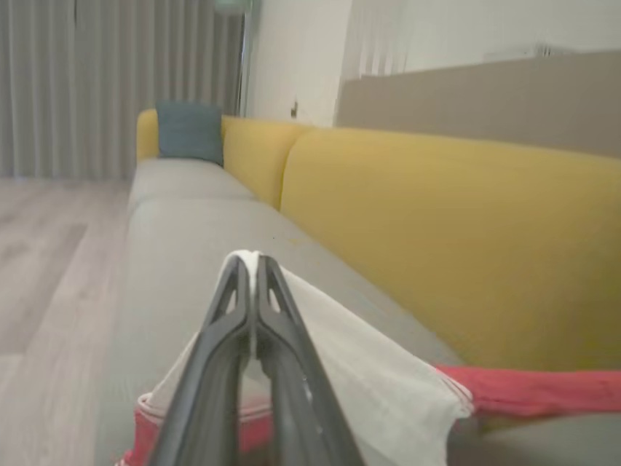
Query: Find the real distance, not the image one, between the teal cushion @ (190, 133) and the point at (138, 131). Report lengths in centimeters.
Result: 40.0 cm.
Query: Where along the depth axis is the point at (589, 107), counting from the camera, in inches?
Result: 32.3 in.
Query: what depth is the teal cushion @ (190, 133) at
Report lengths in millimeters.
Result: 2384 mm.
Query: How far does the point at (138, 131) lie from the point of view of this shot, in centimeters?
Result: 240.1 cm.
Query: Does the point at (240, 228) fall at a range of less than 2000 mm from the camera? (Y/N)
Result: Y.
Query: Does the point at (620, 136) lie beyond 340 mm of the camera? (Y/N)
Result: Y.
